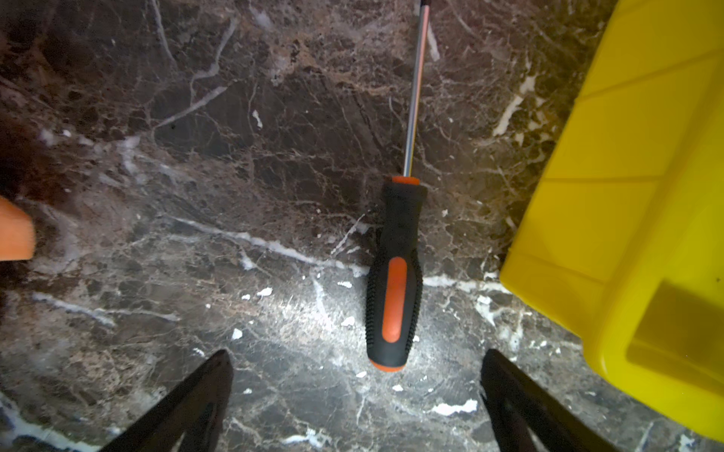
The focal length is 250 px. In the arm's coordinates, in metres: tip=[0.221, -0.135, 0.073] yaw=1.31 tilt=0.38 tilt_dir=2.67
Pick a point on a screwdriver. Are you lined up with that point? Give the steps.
Screwdriver: pixel (393, 281)
Spot straight below the gripper: (344, 295)
Error right in the picture: about 0.023 m
Error up in the picture: about 0.018 m
Picture right, in the arm's axes = (cos(yaw), sin(yaw)) = (cos(1.31), sin(1.31)) = (0.258, 0.966)
Picture up, in the arm's axes = (-sin(yaw), cos(yaw)) = (-0.966, 0.258)
Move = error right * picture right + error up * picture up = 0.023 * (0.258, 0.966) + 0.018 * (-0.966, 0.258) = (-0.011, 0.027) m
New position = tip + move = (0.221, -0.135) + (-0.011, 0.027) = (0.210, -0.108) m
Length of the move = sqrt((-0.011)^2 + 0.027^2) = 0.029 m
Lined up (within 0.02 m)? 0.029 >= 0.02, so no
